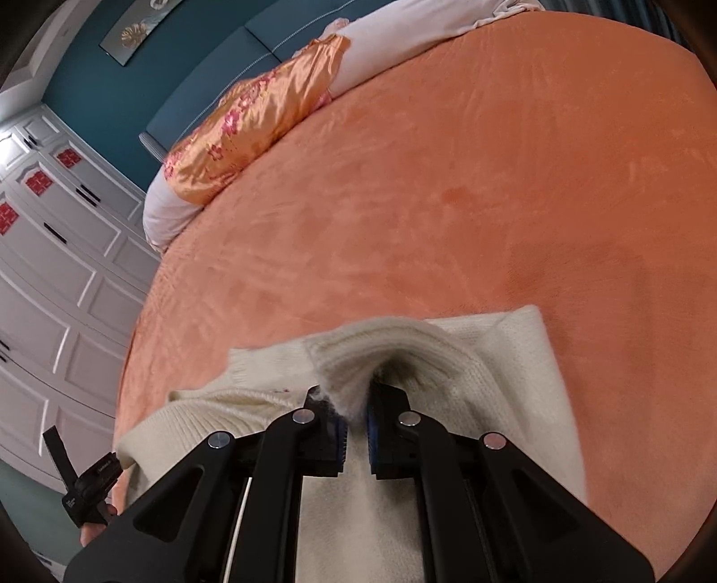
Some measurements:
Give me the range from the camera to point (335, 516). about 11.1 cm
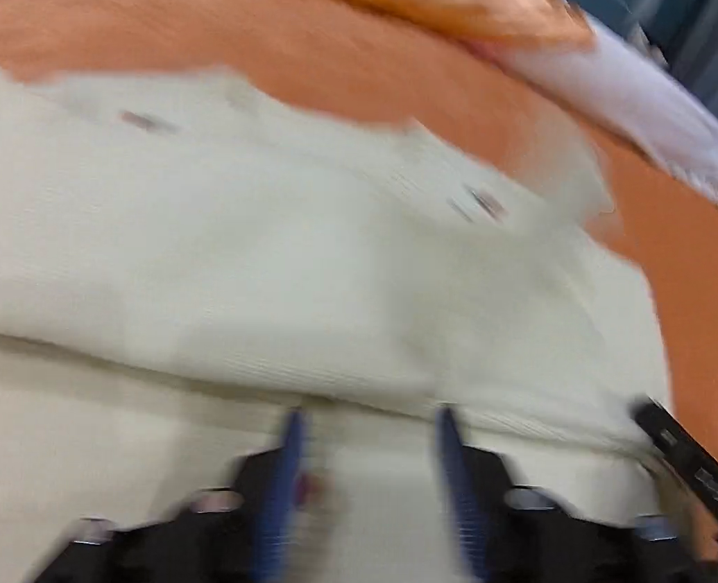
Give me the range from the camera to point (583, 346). about 23.1 cm
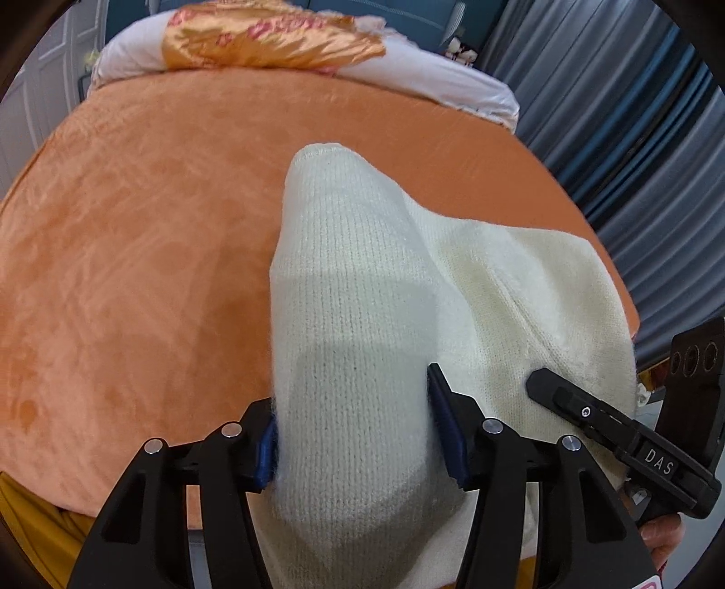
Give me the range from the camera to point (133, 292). about 21.5 cm
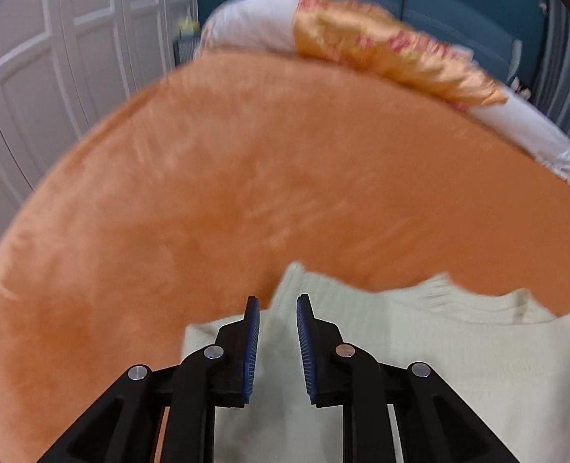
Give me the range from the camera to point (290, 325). about 15.9 cm
